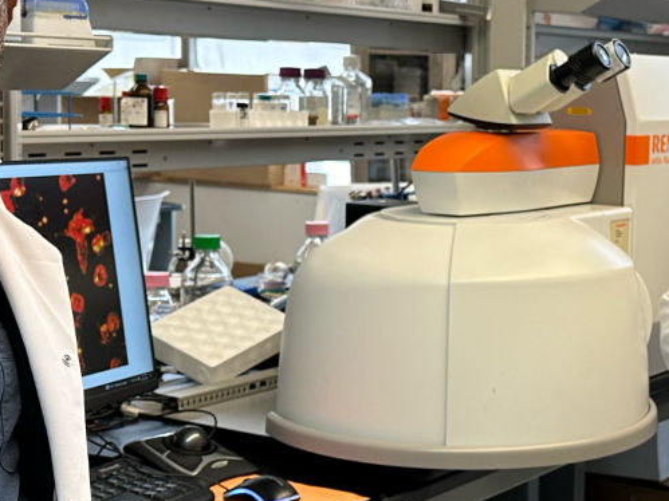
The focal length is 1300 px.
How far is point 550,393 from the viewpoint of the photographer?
1.69 m

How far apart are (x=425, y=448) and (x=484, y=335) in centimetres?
17

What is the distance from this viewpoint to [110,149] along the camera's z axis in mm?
2624

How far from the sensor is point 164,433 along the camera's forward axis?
191cm

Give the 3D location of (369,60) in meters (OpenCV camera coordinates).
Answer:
(0.09, -0.50, 3.49)

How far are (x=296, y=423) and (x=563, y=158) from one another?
0.64 meters

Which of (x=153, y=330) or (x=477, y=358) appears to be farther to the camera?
(x=153, y=330)

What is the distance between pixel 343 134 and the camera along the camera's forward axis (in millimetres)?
3100

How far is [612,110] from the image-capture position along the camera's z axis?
227 centimetres

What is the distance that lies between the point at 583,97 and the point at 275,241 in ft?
6.44

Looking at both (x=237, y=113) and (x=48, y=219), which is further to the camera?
(x=237, y=113)

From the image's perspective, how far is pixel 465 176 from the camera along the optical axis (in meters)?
1.86

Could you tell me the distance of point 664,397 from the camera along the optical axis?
2419 millimetres

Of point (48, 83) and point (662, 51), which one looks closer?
point (48, 83)

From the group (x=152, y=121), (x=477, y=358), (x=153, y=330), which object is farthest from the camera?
(x=152, y=121)

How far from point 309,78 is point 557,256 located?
1.51 m

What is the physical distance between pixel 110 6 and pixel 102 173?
2.61 feet

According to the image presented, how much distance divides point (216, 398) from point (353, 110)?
1265mm

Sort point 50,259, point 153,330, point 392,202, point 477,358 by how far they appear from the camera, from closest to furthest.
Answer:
point 50,259
point 477,358
point 153,330
point 392,202

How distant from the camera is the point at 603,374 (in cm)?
174

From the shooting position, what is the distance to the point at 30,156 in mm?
2468

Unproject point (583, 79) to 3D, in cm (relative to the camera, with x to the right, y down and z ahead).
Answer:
(35, -24, 184)

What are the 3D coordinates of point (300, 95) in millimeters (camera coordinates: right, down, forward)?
(-76, -360, 3057)
